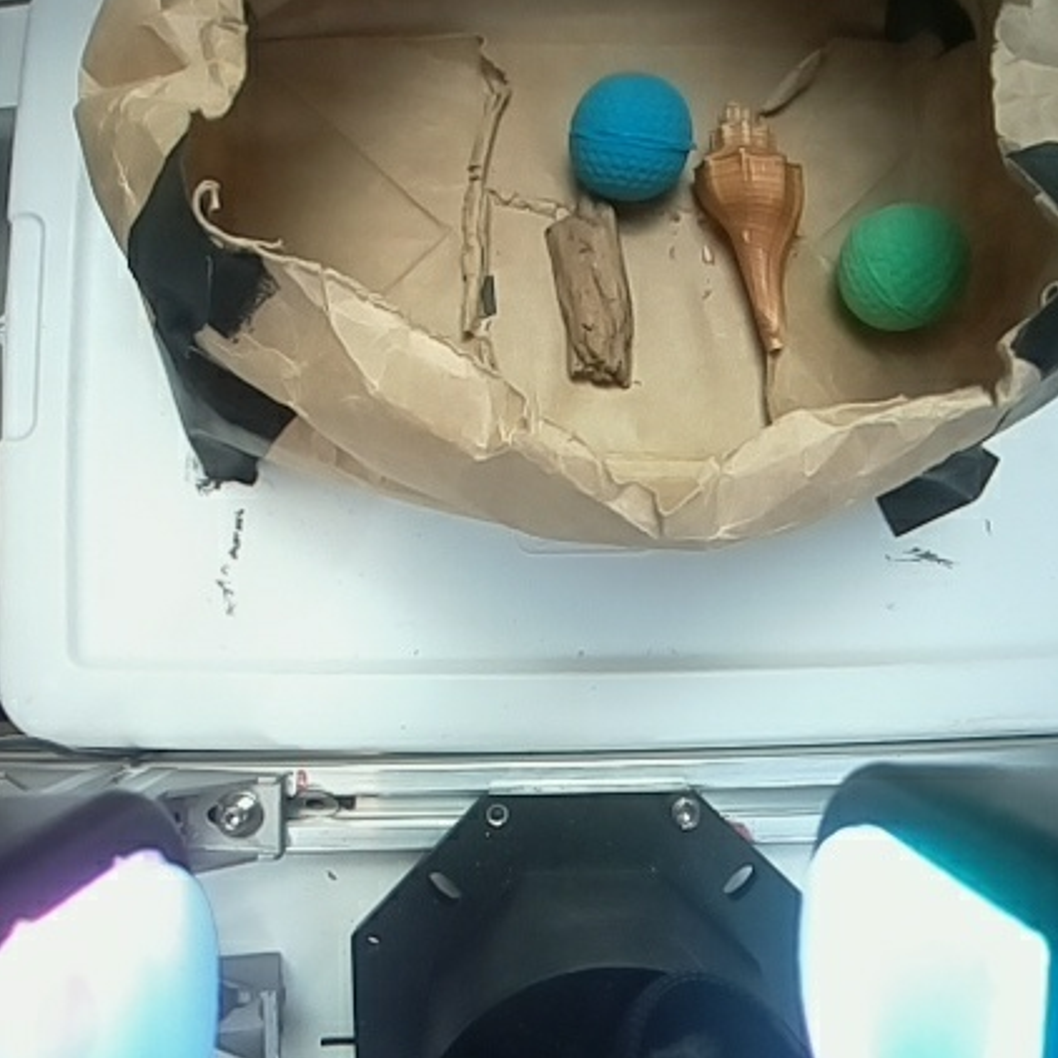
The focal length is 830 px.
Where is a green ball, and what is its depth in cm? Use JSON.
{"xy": [903, 267], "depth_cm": 25.4}
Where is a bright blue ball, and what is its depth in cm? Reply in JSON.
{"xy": [630, 134], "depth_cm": 26.1}
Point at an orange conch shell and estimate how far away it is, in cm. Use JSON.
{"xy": [750, 214], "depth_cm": 27.0}
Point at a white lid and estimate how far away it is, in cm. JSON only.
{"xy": [570, 618], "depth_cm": 28.6}
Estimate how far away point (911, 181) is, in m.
0.283
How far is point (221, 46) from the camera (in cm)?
19.3
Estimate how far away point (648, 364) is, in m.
0.291
